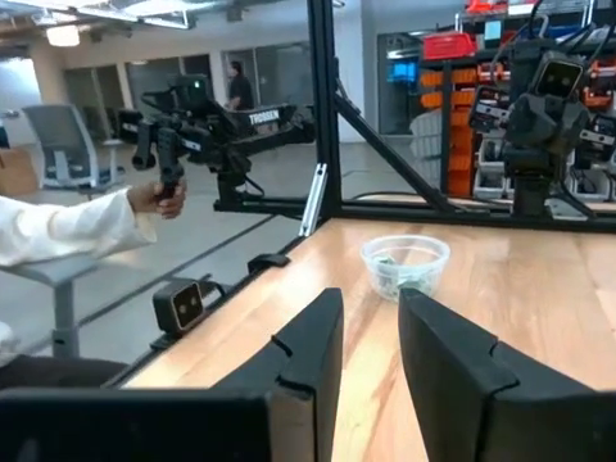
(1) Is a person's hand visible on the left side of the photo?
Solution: Yes, a person's hand is visible on the left side.
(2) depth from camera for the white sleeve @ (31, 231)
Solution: Maybe 0.765 metres.
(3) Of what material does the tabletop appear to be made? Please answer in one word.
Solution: Wood
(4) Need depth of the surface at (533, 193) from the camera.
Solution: About 0.661 metres from the camera.
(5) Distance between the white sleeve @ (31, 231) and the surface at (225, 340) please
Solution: Somewhere around 0.541 metres.
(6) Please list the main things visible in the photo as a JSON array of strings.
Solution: ["black gripper fingers", "table", "round translucent container", "robot arms", "black metal frame", "office chair", "shelves with orange and clear bins", "person's arm", "person in the background"]
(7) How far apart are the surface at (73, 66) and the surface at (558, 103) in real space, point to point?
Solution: 6.105 metres
